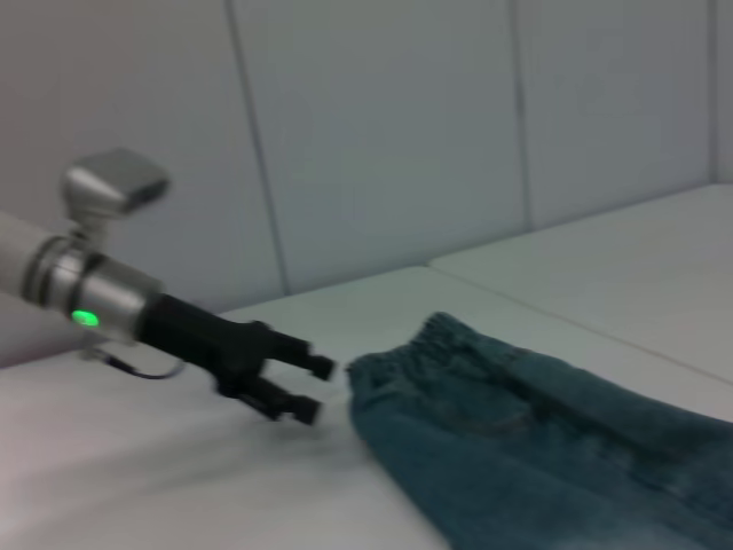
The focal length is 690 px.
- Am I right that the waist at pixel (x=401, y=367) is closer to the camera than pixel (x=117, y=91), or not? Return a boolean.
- True
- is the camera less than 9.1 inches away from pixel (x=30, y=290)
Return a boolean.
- False
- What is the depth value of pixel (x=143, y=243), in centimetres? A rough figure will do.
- 82 centimetres.
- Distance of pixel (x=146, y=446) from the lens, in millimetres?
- 564 millimetres.
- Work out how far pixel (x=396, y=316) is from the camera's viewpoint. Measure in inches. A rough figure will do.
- 30 inches.
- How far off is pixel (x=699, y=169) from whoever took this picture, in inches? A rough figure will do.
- 43 inches.
